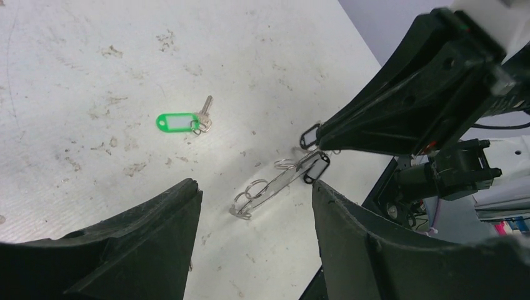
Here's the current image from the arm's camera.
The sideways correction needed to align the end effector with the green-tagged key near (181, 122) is 9cm left.
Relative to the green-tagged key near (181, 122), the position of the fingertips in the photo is lower.
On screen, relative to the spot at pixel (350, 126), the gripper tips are lower.
